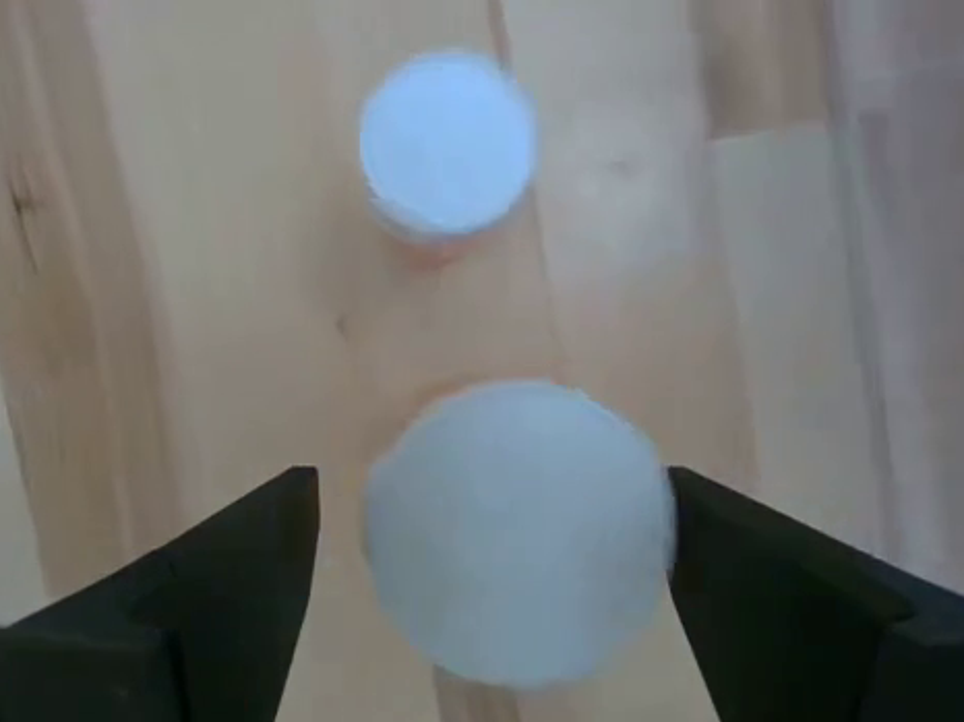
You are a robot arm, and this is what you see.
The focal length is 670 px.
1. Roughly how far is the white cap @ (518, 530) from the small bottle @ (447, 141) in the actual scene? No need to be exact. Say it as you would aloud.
Six centimetres.
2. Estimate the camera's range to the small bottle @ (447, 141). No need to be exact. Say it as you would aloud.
Eleven centimetres.
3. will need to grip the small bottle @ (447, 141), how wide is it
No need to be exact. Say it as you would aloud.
Three centimetres.
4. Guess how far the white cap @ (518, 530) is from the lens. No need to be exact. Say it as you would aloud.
Ten centimetres.
